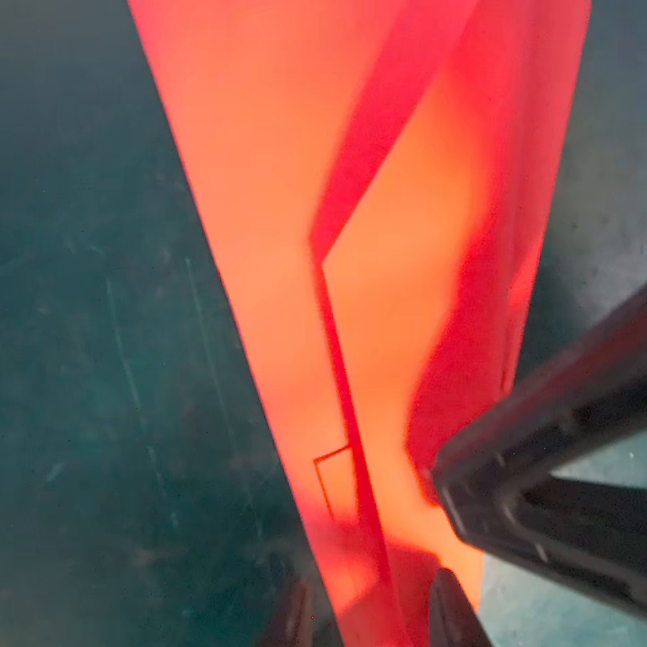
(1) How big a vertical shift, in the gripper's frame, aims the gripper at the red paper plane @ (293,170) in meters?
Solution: 0.070 m up
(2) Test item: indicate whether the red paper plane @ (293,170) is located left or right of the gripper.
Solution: Left
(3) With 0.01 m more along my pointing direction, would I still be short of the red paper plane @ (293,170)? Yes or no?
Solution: Yes
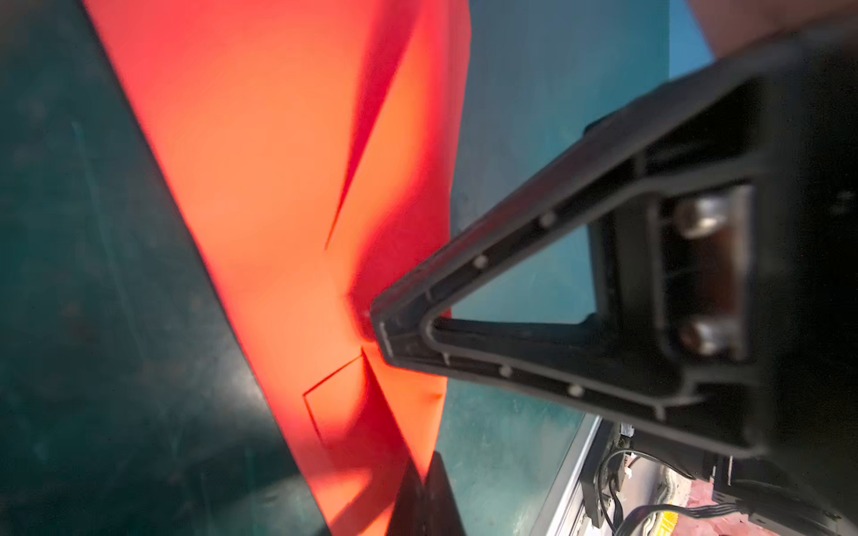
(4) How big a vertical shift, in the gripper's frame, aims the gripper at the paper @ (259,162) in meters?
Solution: 0.080 m up
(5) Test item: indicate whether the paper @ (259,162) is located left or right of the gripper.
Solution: Left
